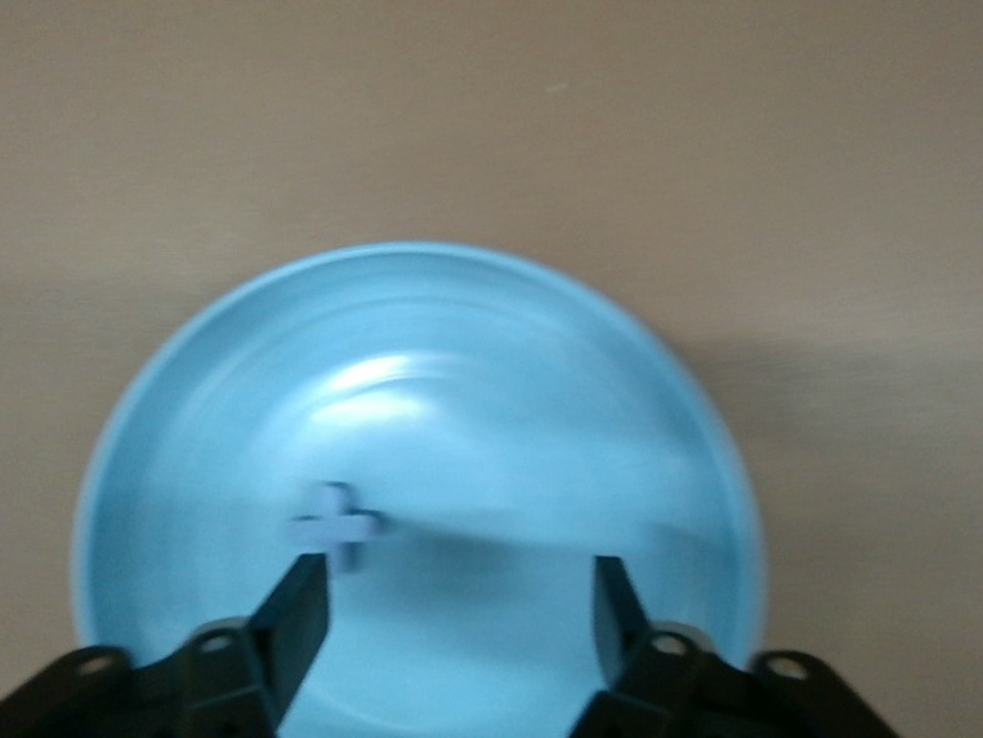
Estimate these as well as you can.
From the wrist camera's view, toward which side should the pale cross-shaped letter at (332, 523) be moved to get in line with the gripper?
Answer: Right
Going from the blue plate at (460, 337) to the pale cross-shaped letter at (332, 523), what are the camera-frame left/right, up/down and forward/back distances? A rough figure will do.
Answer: Left: 4cm, down: 6cm, forward: 0cm
